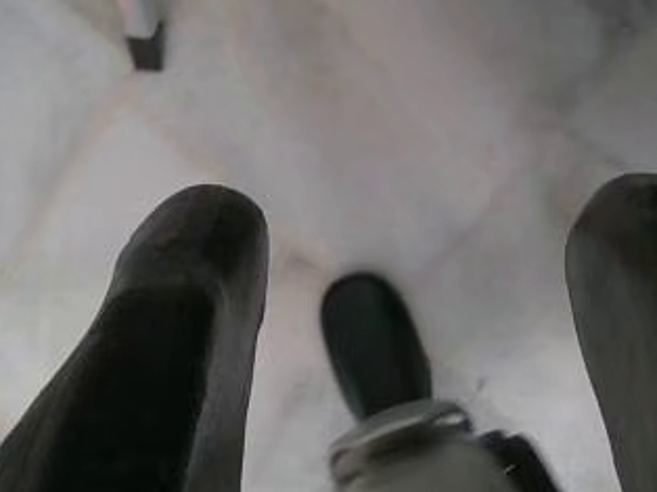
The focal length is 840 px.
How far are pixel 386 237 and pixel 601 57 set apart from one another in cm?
20.8

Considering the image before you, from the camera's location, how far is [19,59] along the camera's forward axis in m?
0.626

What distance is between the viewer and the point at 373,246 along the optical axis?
2.076ft

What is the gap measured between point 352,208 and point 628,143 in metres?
0.211

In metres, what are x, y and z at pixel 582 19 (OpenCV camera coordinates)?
(0.189, -0.167, 0.609)

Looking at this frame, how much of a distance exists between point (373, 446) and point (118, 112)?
1.341 ft

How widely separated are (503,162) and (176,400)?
22.85 inches

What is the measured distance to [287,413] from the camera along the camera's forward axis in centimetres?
64.9

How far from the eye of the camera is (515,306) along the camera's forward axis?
0.634 meters

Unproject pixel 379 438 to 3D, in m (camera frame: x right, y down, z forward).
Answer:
(0.018, 0.067, 0.299)

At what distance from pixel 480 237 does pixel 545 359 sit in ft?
0.343

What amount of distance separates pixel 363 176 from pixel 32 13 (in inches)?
10.75

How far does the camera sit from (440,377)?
2.106ft

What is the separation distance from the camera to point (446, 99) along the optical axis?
619 mm

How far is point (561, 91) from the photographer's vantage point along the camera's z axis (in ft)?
2.019

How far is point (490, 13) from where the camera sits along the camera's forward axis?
0.612 m

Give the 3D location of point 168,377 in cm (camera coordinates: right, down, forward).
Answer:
(-1.2, 1.0, 6.5)

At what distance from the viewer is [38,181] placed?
636mm
